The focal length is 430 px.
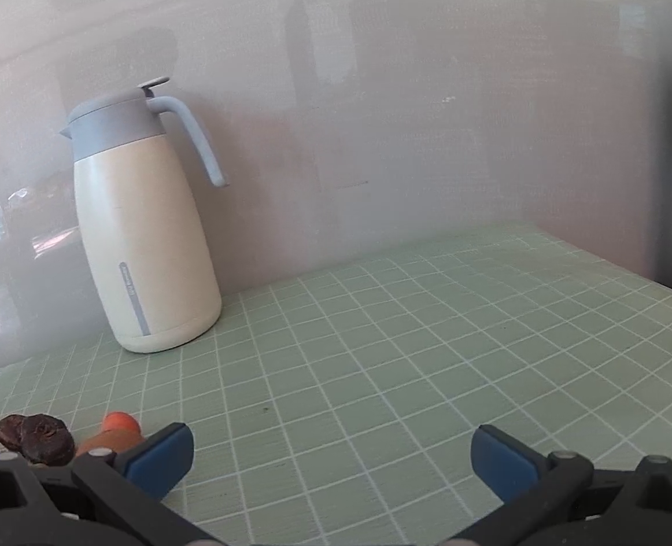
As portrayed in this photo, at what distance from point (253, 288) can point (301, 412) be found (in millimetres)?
287

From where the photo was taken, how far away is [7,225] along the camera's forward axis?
17.17 inches

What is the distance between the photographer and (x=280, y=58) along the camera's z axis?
0.485 meters

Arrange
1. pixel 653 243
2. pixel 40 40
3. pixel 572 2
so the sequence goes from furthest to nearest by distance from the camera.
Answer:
pixel 653 243
pixel 572 2
pixel 40 40

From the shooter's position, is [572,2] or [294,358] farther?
[572,2]

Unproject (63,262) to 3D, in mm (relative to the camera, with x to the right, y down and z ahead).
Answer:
(-347, -24, 473)

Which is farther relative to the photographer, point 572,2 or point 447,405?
point 572,2

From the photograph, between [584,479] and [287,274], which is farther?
[287,274]

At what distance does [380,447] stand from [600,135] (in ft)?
2.315

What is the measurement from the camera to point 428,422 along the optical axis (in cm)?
26.1

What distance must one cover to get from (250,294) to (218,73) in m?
0.275

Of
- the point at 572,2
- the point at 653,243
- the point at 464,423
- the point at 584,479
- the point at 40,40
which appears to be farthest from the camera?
the point at 653,243

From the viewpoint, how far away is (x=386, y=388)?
303mm

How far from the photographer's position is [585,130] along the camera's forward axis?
637 mm

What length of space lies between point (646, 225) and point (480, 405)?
766mm

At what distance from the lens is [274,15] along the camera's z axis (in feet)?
1.527

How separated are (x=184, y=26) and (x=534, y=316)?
1.649ft

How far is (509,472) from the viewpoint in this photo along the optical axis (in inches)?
3.79

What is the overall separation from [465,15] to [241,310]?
1.691 feet

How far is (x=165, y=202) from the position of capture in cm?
38.8

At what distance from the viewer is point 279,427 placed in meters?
0.280

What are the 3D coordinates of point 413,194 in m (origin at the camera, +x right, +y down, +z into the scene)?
(0.105, -0.110, 0.581)

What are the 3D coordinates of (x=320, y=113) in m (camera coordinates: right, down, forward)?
(-0.020, -0.202, 0.518)
